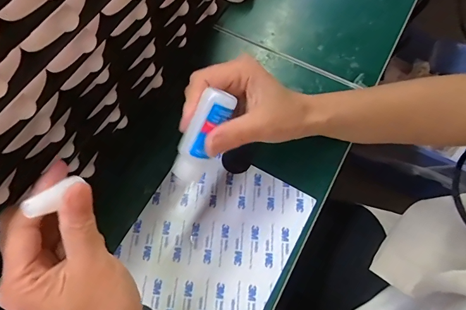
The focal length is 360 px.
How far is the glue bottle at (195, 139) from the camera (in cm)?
27.2
